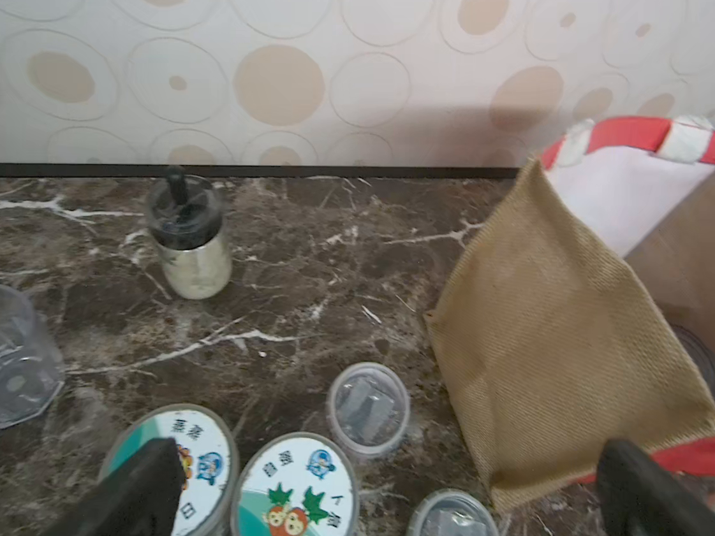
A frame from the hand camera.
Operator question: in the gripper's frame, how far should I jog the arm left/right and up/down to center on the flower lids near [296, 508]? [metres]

Left by 0.061 m / down by 0.197 m

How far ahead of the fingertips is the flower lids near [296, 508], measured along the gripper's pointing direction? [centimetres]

10.9 cm

